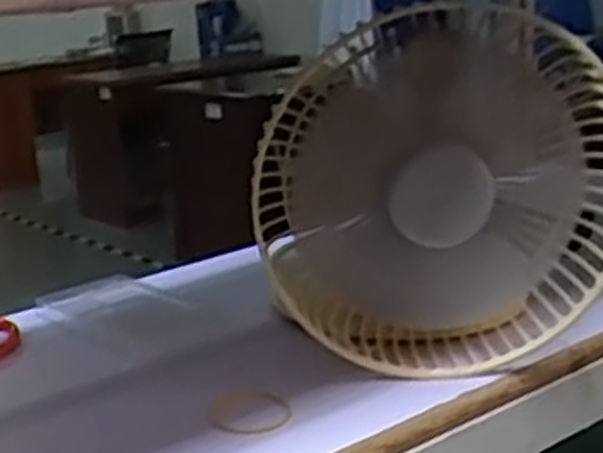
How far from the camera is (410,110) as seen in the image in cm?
56.1

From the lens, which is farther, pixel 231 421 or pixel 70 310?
pixel 70 310

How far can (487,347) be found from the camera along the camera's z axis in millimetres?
567

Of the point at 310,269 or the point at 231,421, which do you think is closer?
the point at 231,421

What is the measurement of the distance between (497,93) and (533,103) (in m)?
0.026

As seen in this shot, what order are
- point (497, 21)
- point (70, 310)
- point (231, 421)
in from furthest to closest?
point (70, 310), point (497, 21), point (231, 421)

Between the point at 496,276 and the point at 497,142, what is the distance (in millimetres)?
76

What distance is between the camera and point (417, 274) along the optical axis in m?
0.576

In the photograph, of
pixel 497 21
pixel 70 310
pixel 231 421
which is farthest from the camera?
pixel 70 310

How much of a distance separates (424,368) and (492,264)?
0.073 metres

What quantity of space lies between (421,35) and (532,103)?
7.2cm

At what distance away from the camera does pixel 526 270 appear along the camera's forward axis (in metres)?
0.577

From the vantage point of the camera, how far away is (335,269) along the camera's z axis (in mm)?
568

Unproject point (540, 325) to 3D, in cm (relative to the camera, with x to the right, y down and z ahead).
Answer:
(13.0, 5.4, 56.0)

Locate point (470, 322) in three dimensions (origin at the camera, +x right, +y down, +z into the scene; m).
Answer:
(0.096, 0.055, 0.579)

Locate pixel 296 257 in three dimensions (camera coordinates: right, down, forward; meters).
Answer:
(-0.003, 0.018, 0.572)

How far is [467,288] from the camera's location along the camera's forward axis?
57.7 centimetres

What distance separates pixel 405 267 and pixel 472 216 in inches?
2.39

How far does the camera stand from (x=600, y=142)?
1.797 feet

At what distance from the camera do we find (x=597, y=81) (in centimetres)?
52.9

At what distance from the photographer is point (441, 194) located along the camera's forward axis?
1.734ft

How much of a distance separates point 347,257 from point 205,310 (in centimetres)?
10.9

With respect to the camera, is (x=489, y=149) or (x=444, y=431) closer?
(x=444, y=431)
